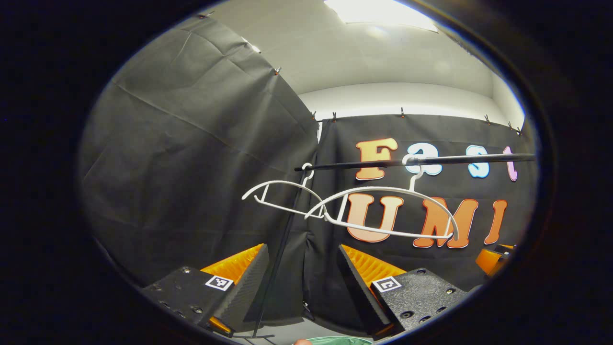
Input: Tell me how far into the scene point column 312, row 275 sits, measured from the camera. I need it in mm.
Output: Somewhere near 911 mm.
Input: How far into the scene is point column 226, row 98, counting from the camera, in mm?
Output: It's about 513 mm away.
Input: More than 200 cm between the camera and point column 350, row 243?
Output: No.
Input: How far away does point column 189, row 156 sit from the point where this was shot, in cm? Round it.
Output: About 42 cm.
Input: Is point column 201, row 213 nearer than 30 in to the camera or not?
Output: Yes.
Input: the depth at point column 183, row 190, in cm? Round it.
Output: 41 cm or so.
